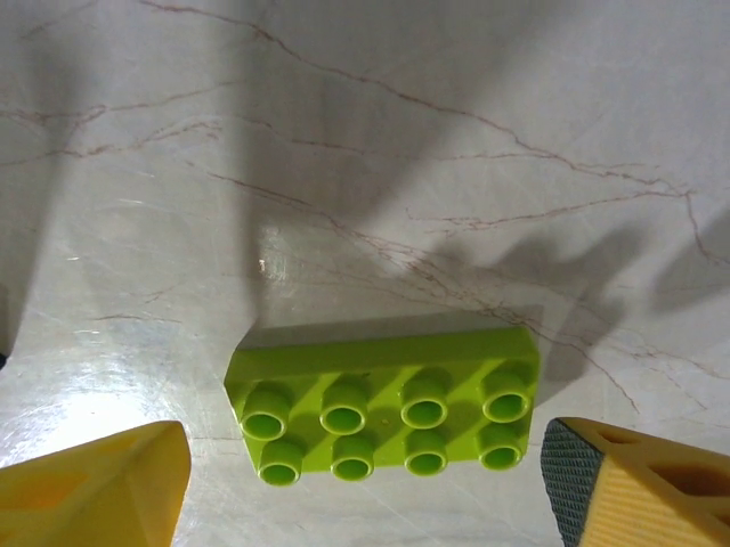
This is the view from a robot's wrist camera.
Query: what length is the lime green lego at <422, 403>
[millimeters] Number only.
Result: 58
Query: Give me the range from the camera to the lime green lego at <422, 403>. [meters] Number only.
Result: 0.091
